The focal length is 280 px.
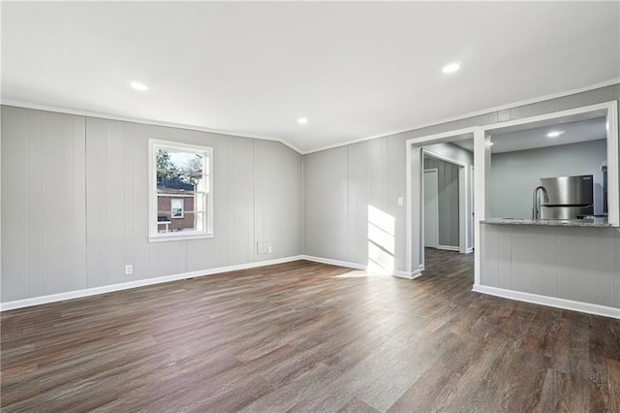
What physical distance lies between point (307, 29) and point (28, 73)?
279cm

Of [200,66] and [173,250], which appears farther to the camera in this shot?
[173,250]

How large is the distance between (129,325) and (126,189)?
2.14 metres

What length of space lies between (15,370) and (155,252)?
7.78 ft

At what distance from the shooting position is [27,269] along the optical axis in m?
3.40

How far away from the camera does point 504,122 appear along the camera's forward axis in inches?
140

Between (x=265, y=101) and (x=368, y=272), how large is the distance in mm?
3269

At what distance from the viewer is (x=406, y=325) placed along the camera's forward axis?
272cm

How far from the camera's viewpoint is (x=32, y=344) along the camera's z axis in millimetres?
2424

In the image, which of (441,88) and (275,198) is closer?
(441,88)

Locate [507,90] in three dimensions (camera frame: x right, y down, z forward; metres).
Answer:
(2.20, -1.29, 3.11)

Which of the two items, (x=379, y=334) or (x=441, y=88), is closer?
(x=379, y=334)

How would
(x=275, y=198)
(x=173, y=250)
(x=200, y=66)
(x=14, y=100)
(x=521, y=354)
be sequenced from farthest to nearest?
(x=275, y=198) > (x=173, y=250) > (x=14, y=100) > (x=200, y=66) > (x=521, y=354)

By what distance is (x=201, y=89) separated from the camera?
3.18 meters

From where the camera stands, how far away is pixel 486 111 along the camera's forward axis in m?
3.69

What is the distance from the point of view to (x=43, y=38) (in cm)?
217

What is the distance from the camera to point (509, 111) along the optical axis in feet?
11.6

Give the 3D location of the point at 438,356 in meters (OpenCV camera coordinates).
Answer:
(0.99, 1.16, 2.15)

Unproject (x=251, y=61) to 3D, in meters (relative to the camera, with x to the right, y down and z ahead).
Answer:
(-0.54, -1.33, 2.56)

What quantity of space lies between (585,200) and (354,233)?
4014 millimetres

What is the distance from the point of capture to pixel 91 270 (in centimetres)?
381

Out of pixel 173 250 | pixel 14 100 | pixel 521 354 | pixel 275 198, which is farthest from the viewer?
pixel 275 198

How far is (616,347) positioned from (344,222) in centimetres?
382
